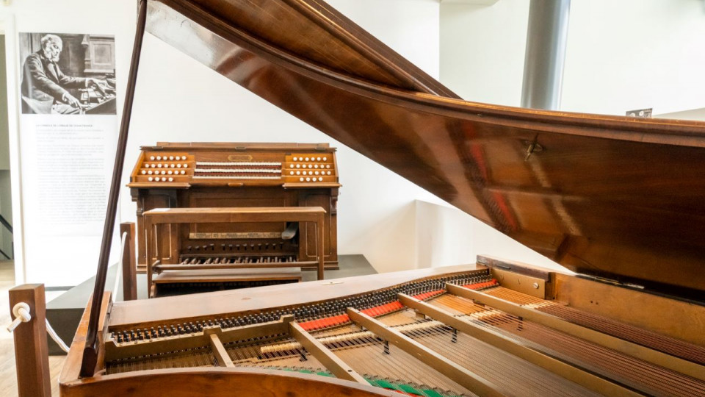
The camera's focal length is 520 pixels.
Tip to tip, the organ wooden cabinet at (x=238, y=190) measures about 164 centimetres.
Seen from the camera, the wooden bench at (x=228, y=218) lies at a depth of 355 centimetres.
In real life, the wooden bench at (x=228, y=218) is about 123 centimetres long.
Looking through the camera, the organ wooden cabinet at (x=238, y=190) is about 419 centimetres away.
